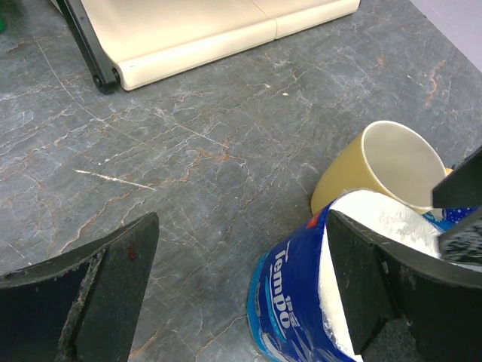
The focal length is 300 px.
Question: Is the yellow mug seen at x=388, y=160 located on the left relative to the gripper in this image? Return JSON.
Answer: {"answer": false}

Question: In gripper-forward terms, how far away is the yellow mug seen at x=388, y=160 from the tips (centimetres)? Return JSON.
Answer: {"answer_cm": 10.9}

